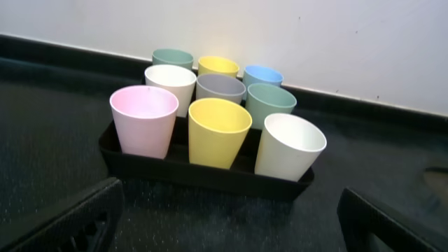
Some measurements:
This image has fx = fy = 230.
Input: With the gripper opened to 1 inch, will the white cup @ 277,156 fit between the fingers?
Output: No
